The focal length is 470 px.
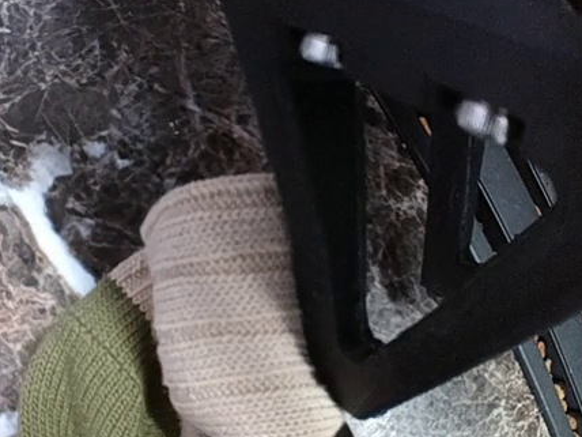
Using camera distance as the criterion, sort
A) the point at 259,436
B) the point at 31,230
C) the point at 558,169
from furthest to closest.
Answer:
1. the point at 31,230
2. the point at 259,436
3. the point at 558,169

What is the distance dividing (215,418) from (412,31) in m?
0.07

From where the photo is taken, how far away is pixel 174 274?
0.08 m

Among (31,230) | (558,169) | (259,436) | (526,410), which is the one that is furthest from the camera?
(526,410)

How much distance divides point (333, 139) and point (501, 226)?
104 mm

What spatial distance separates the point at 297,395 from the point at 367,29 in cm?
5.9

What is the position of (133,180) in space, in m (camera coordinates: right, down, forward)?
(-0.037, -0.009, 0.107)

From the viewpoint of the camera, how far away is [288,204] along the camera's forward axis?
2.81 inches

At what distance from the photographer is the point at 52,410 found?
3.24 inches

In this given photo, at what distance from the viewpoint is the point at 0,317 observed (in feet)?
0.30

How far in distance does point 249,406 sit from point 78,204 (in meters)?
0.06

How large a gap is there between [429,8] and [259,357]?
0.06 meters

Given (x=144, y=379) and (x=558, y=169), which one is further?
(x=144, y=379)

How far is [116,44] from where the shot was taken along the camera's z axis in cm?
11.1

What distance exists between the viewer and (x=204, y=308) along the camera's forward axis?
0.07 meters

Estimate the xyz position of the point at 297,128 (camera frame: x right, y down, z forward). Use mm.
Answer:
(1, -12, 63)

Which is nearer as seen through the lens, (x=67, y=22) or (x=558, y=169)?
(x=558, y=169)

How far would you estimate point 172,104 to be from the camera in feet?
0.37

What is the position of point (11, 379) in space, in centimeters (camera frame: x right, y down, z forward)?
(-6.2, 3.7, 8.8)

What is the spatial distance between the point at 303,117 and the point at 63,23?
0.08 metres

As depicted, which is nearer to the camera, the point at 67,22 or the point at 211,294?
the point at 211,294

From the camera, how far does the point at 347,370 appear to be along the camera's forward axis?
0.08 metres

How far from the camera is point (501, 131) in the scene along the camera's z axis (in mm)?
40
